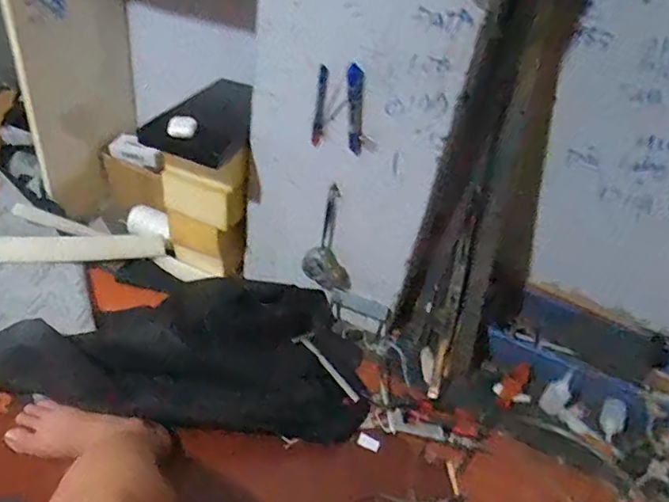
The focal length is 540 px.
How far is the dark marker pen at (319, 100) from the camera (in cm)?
87.0
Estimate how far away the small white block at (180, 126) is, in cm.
93.2
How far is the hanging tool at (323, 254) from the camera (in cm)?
98.9
